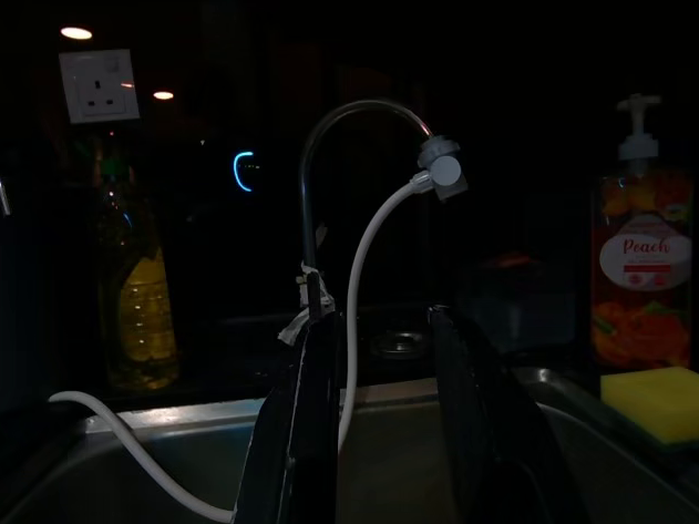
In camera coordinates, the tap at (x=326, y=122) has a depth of 0.44 m.
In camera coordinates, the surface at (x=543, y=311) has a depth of 0.51 m.
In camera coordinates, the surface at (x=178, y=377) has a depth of 0.51 m.
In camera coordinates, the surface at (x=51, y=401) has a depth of 0.46 m.
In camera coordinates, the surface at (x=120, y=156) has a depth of 0.52 m.
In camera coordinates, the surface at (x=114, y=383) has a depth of 0.49 m.
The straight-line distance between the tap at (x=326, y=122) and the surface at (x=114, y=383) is 0.37 m.
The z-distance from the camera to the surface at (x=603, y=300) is 0.44 m.
